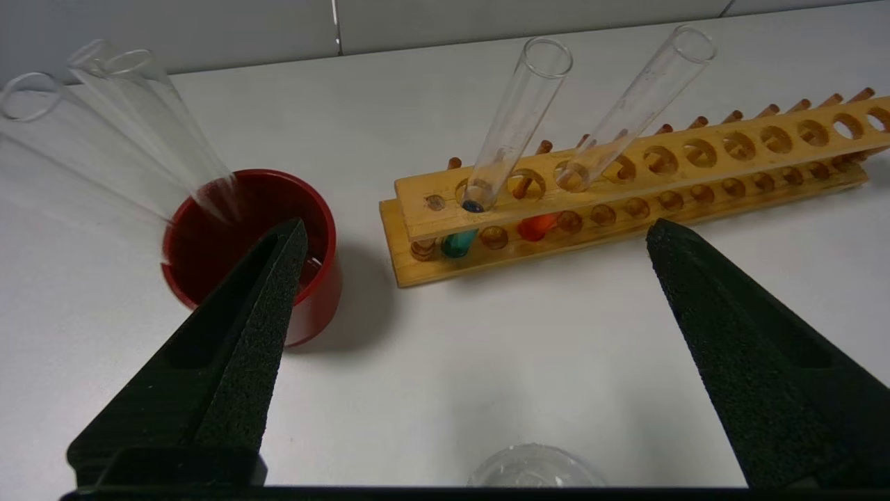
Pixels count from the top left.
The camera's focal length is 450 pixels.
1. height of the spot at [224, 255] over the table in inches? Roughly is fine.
2 inches
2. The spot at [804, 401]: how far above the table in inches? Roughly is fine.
9 inches
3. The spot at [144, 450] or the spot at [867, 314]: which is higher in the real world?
the spot at [144, 450]
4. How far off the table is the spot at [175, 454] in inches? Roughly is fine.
9 inches
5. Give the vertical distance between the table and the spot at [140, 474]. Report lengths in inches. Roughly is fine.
9 inches
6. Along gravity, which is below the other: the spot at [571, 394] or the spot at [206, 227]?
the spot at [571, 394]
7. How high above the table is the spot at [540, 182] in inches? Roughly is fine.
3 inches
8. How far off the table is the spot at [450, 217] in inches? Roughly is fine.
4 inches
